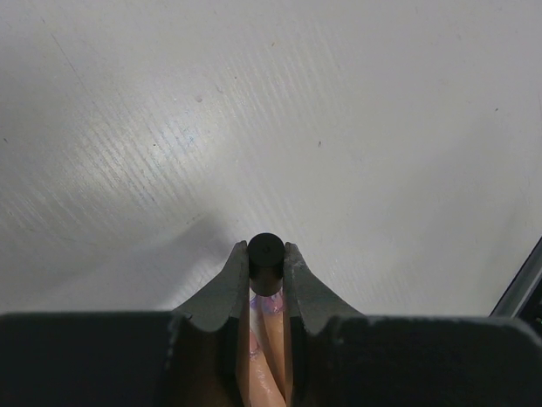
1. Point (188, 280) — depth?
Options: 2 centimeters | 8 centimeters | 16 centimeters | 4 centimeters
16 centimeters
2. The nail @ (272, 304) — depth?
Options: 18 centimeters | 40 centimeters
18 centimeters
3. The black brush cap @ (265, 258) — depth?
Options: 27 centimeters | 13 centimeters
13 centimeters
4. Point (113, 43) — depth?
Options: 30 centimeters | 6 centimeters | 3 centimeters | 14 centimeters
14 centimeters
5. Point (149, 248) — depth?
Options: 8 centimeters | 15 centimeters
15 centimeters
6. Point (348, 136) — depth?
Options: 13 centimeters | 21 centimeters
21 centimeters
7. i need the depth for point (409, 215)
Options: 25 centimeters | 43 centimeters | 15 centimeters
25 centimeters
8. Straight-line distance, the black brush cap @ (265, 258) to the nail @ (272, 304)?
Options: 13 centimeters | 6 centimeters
6 centimeters
